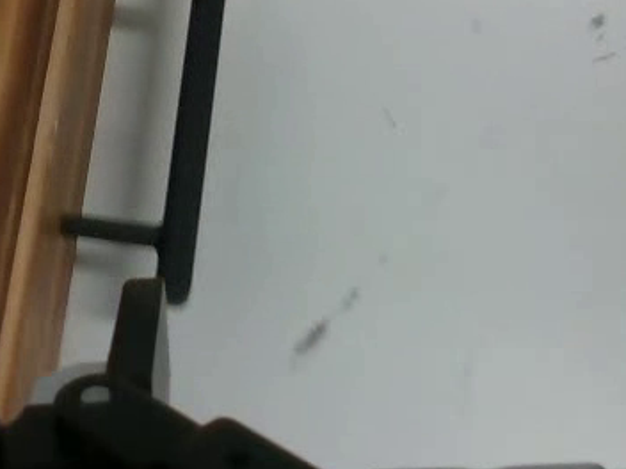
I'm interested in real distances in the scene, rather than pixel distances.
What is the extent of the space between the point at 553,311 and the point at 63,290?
21.9 centimetres

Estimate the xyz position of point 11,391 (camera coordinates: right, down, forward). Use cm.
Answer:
(-9.9, 5.2, 35.1)

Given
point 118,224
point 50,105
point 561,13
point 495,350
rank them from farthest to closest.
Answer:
point 561,13 → point 495,350 → point 118,224 → point 50,105

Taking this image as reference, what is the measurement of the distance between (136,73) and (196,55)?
0.070 m

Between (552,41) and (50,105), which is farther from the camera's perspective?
(552,41)

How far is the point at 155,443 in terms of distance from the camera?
123 mm

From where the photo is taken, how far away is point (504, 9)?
54.9cm

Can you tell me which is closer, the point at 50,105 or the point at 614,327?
the point at 50,105

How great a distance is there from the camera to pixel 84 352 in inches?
18.48

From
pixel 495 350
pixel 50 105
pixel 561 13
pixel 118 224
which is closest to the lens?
pixel 50 105

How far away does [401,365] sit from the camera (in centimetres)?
48.3

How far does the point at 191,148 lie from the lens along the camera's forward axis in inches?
17.52

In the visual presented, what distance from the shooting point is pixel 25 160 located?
36.4 cm

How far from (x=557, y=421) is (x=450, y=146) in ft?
0.442

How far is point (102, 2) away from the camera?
470mm

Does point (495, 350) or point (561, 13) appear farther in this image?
point (561, 13)

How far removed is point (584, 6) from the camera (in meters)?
0.555

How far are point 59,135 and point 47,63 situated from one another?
0.028 meters

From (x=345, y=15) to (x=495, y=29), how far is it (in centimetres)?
7.5

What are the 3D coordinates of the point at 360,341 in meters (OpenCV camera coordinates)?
(0.021, 0.048, 0.484)

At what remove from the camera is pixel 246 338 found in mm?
479

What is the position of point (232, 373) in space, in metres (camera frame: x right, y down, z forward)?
(-0.035, 0.061, 0.473)

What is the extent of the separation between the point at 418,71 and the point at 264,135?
85 millimetres
